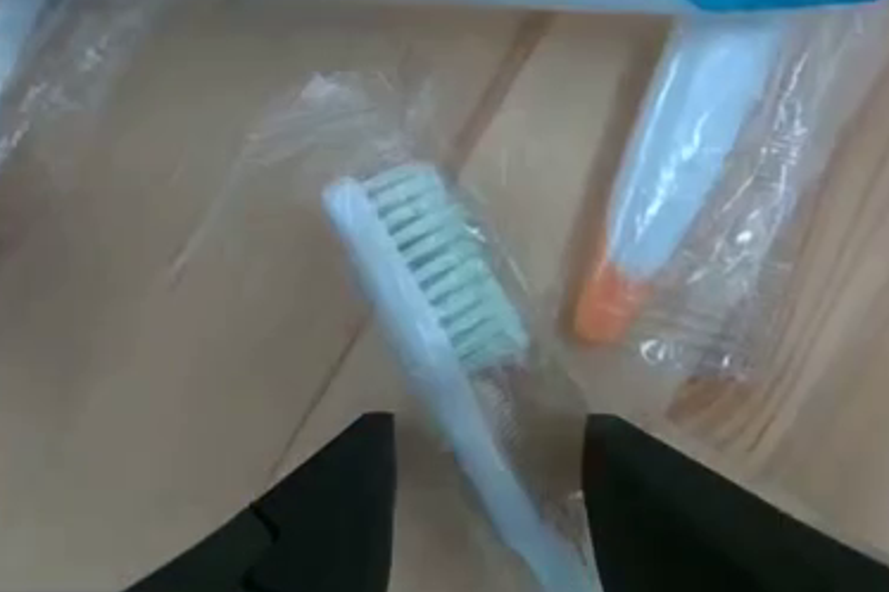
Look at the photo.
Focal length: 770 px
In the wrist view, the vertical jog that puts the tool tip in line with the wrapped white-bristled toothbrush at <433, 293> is 0.021 m up.
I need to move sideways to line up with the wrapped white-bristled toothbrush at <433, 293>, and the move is 0.008 m left.
